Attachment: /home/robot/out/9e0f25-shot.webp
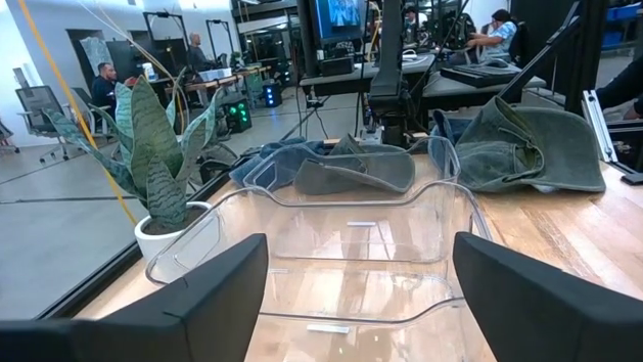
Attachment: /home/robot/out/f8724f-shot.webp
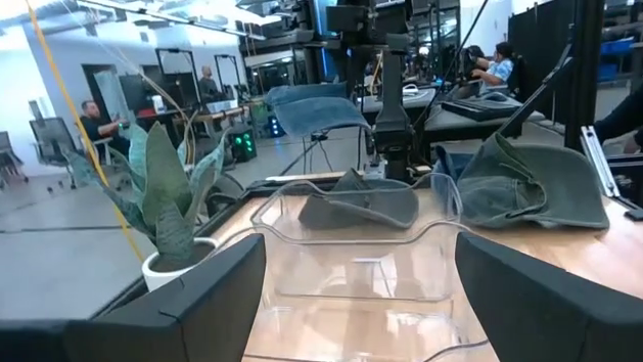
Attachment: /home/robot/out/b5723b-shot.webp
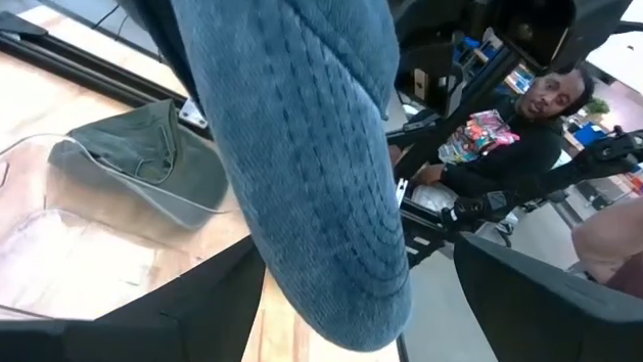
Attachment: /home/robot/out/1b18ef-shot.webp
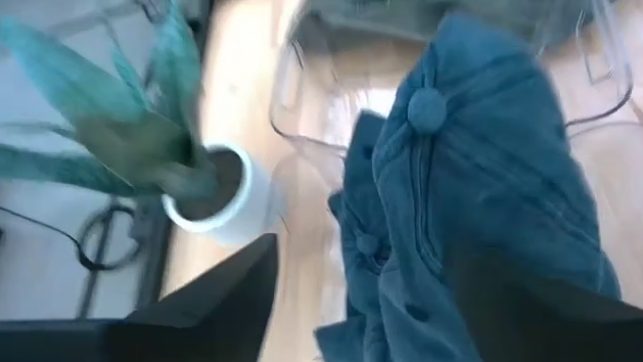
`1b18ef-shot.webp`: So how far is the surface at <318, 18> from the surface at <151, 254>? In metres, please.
0.3 metres

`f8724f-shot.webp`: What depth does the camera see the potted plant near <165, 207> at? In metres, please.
0.4 metres

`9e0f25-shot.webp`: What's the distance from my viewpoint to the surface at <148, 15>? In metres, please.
4.5 metres

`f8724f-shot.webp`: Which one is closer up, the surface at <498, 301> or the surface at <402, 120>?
the surface at <498, 301>

